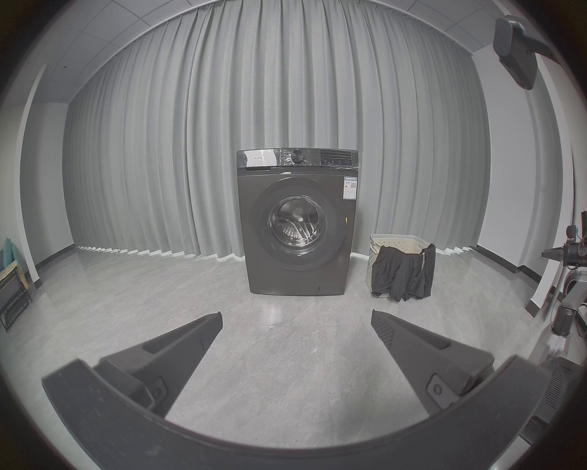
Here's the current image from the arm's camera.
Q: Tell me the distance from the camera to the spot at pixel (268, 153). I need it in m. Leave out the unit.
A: 0.694
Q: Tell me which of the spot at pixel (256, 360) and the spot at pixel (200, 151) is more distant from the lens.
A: spot at pixel (200, 151)
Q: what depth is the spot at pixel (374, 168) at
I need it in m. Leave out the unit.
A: 1.191
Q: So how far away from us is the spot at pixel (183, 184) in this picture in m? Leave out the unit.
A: 1.221
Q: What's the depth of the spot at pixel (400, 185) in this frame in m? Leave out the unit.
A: 1.277
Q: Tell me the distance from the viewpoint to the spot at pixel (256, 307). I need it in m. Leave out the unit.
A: 0.867
